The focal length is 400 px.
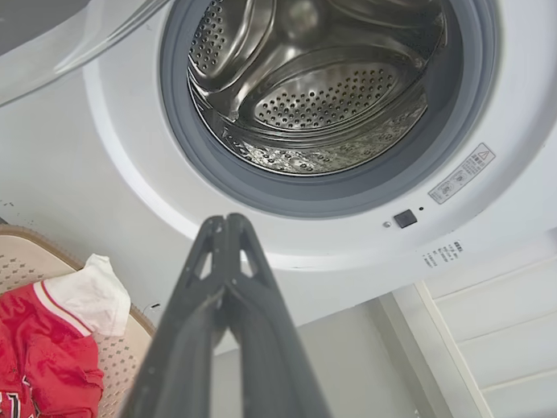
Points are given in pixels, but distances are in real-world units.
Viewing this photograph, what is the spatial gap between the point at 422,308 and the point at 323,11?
167.1 centimetres

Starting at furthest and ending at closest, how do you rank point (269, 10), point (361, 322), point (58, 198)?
point (361, 322) > point (269, 10) > point (58, 198)

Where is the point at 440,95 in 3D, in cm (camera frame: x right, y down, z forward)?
(17.6, -12.5, 45.6)

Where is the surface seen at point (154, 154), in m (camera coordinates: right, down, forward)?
(-0.154, -0.068, 0.482)

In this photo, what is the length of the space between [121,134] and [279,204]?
0.22 metres

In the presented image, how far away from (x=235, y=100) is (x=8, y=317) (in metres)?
0.59

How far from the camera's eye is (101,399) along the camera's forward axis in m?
0.52

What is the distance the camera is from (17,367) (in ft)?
1.36

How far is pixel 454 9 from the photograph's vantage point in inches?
15.18

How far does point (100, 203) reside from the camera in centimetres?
51.0

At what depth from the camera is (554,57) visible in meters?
0.41

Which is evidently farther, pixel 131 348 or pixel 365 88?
pixel 365 88

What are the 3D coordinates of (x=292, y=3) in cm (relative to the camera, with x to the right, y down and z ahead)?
(2.5, -37.5, 72.7)

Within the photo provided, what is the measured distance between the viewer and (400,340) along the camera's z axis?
1954mm

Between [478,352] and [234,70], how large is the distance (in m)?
1.71

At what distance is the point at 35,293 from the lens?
0.45 metres

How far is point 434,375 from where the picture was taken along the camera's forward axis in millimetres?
1979

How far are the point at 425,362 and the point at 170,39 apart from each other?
6.568 ft

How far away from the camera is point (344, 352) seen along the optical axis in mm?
1385

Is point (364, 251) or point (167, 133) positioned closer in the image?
point (167, 133)

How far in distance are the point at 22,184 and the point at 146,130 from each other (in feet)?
0.64

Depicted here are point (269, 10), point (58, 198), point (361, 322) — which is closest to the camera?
point (58, 198)

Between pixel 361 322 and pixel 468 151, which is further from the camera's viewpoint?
pixel 361 322
